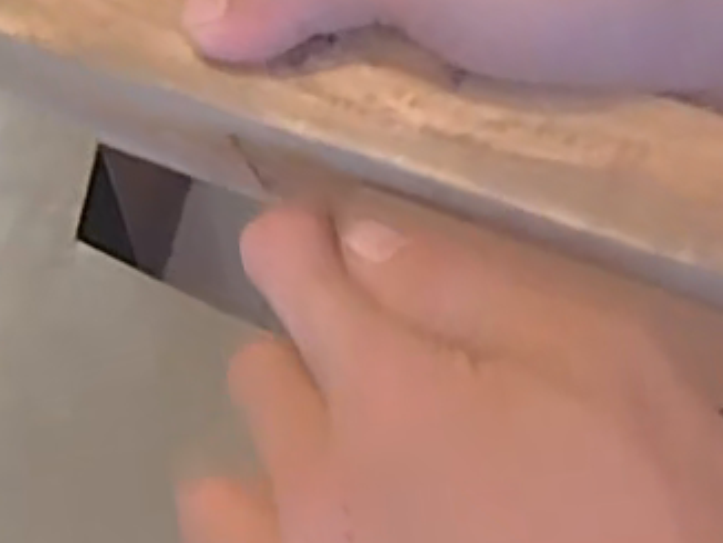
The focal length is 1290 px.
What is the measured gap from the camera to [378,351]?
0.809 ft

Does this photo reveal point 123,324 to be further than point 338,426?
Yes

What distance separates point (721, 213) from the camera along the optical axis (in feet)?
0.83

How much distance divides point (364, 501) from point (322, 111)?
9.1cm

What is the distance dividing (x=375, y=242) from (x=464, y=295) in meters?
0.03

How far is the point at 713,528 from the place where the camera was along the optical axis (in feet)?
0.71

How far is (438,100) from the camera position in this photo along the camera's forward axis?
277 millimetres

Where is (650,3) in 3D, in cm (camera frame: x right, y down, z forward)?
(5.8, -5.4, 25.7)

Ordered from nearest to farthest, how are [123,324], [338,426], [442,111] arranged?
[338,426]
[442,111]
[123,324]

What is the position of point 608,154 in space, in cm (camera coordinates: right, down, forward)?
(5.0, -2.4, 26.1)

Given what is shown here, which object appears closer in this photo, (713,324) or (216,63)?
(713,324)

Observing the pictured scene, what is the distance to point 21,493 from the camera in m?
0.72

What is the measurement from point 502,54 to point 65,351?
0.53m

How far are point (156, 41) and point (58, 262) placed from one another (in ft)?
1.57

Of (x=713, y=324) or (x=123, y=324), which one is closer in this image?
(x=713, y=324)

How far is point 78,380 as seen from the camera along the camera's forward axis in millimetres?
744

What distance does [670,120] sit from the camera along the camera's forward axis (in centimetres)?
26.1

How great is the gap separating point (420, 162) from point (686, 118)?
0.181 feet

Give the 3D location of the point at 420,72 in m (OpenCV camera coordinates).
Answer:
(0.013, -0.044, 0.279)

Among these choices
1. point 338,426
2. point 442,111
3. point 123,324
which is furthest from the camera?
point 123,324

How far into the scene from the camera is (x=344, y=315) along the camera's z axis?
9.90 inches

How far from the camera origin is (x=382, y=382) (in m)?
0.24
